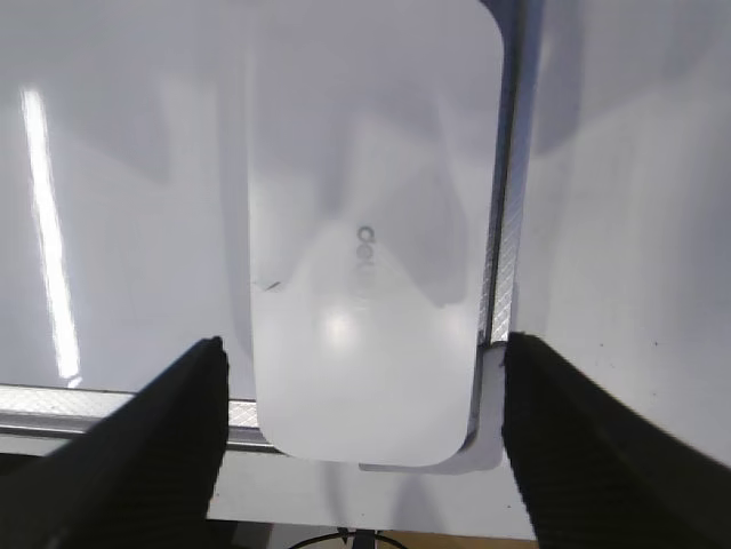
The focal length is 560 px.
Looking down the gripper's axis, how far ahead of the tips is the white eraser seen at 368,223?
Approximately 3.2 centimetres.
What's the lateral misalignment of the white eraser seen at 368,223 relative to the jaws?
Right 0.2 centimetres.
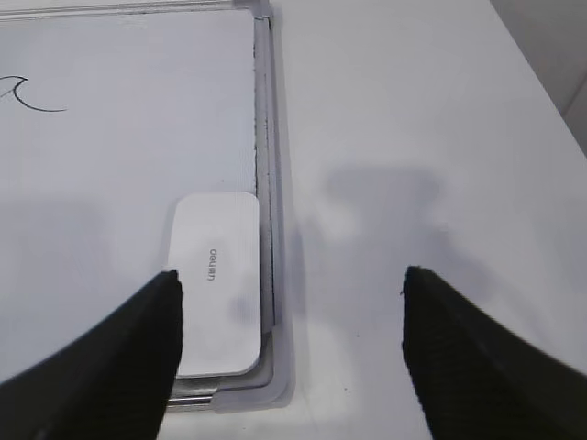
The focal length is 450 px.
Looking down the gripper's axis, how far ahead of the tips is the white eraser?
Approximately 14.1 centimetres.
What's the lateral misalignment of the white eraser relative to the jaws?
Left 4.5 centimetres.
